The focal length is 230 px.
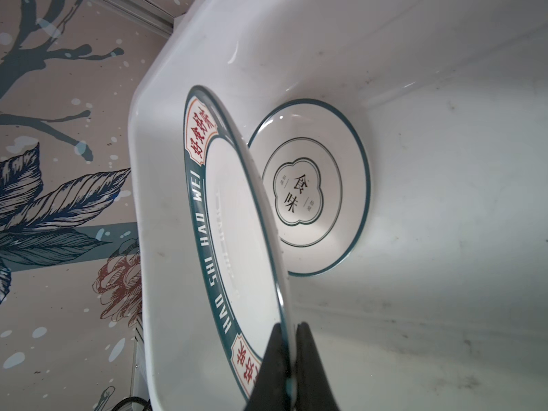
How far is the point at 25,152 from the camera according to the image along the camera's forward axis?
18.68 inches

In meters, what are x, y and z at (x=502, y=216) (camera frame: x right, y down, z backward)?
(0.166, 0.008, -0.155)

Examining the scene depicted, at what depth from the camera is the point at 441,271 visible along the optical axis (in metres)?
0.183

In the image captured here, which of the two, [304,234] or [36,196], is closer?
[304,234]

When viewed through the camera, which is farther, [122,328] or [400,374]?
[122,328]

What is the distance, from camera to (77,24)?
46.8 centimetres

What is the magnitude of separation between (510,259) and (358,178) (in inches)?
4.88

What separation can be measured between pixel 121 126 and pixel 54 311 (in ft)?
1.410

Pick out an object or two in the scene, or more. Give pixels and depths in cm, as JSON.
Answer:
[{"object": "white emblem plate", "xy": [304, 189], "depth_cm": 25.9}]

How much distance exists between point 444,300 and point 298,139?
0.654ft

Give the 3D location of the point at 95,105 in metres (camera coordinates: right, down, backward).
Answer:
(-0.380, -0.200, -0.521)

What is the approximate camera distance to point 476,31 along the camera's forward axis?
0.519ft

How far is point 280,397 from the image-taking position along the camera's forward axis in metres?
0.062

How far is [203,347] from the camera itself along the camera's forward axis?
0.895 feet

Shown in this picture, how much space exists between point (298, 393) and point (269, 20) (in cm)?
20.5

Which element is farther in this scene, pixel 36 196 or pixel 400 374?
pixel 36 196

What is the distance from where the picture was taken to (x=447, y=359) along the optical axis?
181 millimetres

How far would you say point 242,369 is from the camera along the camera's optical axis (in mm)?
168
